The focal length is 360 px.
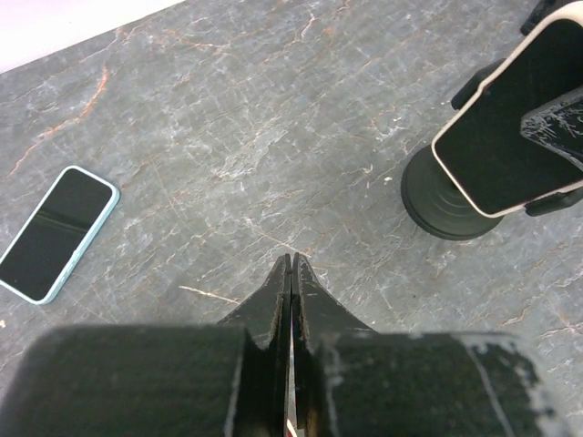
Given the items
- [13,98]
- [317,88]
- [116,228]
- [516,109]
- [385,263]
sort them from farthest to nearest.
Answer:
[13,98] > [317,88] > [116,228] > [385,263] > [516,109]

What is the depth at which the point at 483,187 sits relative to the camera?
0.259 m

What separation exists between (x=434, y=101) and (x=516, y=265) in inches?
8.07

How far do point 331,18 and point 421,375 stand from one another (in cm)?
51.1

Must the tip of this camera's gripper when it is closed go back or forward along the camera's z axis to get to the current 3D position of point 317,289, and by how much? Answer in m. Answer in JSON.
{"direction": "back", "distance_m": 0.041}

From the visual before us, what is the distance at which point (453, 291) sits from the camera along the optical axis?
0.362 meters

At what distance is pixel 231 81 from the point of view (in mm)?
446

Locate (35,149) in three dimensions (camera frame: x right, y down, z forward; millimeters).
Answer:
(-327, -87, 441)

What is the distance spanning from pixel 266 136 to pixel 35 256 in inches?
11.49

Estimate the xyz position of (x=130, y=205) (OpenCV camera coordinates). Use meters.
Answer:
(-0.192, -0.017, 0.412)

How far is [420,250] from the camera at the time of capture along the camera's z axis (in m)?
0.375

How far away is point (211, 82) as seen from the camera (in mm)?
448

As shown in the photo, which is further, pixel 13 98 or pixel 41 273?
pixel 13 98

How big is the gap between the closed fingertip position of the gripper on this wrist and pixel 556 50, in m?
0.153

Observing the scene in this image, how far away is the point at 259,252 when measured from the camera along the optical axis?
1.270ft

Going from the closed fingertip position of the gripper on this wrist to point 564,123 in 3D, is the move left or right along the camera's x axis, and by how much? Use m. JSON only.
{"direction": "right", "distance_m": 0.129}

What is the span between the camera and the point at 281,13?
46.9 cm

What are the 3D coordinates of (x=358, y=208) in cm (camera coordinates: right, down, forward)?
(6.7, -1.3, 39.2)

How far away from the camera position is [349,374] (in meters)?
0.032

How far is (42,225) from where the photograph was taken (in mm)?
400

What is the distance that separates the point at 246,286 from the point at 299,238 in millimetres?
76

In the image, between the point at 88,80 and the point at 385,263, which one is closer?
the point at 385,263

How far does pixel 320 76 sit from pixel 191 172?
196mm

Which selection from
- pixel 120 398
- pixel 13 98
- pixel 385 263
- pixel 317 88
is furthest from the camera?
pixel 13 98

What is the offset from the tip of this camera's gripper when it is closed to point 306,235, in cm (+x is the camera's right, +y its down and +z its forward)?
(1.2, -0.2, 23.9)

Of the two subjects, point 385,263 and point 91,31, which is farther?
point 91,31

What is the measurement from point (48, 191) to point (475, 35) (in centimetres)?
54.7
